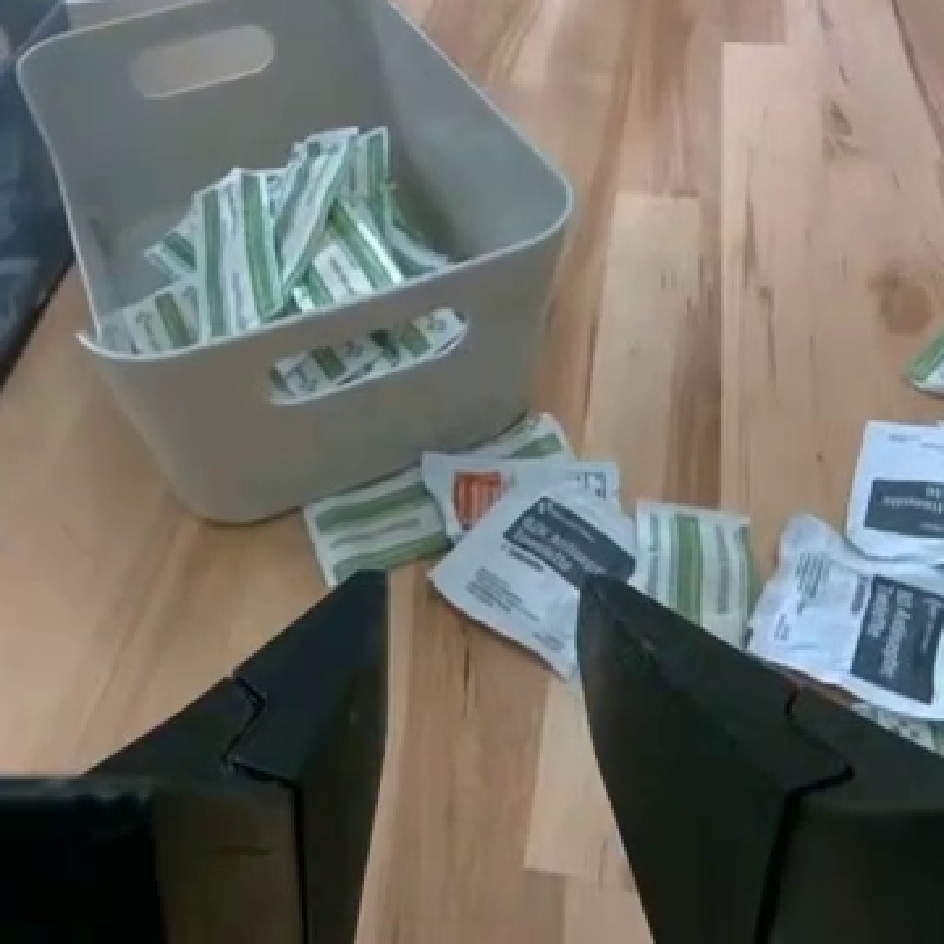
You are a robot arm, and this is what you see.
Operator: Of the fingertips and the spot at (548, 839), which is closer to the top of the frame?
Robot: the fingertips
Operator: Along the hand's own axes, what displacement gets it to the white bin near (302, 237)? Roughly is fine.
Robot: left 5 cm, up 3 cm, forward 21 cm
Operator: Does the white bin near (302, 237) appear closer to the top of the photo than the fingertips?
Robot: yes
